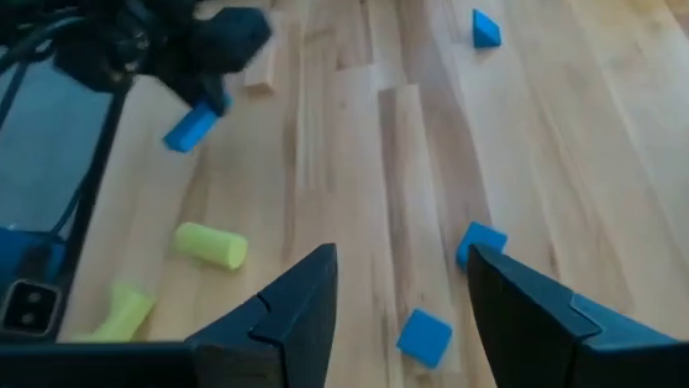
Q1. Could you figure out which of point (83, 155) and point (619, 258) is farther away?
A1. Point (83, 155).

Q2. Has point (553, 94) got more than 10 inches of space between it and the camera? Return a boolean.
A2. True

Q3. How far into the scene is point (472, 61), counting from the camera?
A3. About 16.5 inches.

